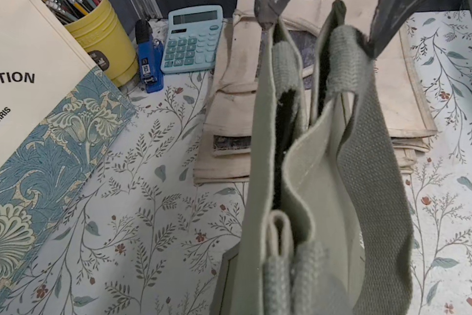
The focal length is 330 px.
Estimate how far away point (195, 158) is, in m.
0.524
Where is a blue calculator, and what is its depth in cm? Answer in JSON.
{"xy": [194, 24], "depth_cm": 68.4}
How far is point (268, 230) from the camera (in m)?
0.086
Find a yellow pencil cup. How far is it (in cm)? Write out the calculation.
Pixel: (97, 31)
Endpoints: (87, 14), (132, 76)
Apparent size = √((132 − 87)² + (76 − 14)²) = 77 px
Real size ≈ 12.4 cm
Depth = focal length × real size / apparent size = 330 × 12.4 / 77 = 53.1 cm
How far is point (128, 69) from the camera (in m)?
0.607
